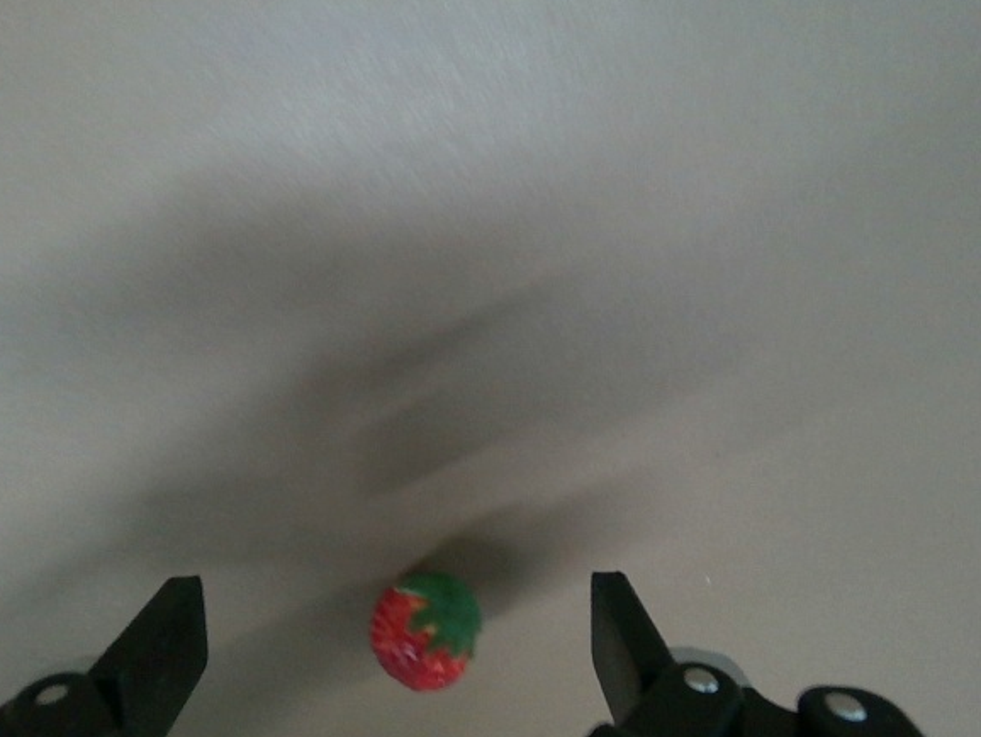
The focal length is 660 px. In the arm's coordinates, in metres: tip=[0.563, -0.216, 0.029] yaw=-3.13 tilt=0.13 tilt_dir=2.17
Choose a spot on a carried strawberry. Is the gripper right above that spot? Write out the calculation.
Carried strawberry: pixel (428, 620)
Going straight down, the gripper lands at: (396, 515)
Error right in the image: about 0.009 m
Error up in the image: about -0.025 m
Image right, in the arm's axes = (cos(yaw), sin(yaw)) = (cos(-3.13), sin(-3.13)) = (-1.000, -0.012)
Image up, in the arm's axes = (-sin(yaw), cos(yaw)) = (0.012, -1.000)
Move = error right * image right + error up * image up = 0.009 * (-1.000, -0.012) + (-0.025) * (0.012, -1.000) = (-0.009, 0.025) m
New position = tip + move = (0.563, -0.216) + (-0.009, 0.025) = (0.554, -0.191) m
Length of the move = sqrt((-0.009)^2 + 0.025^2) = 0.027 m
Lined up (within 0.02 m)? 0.027 >= 0.02, so no
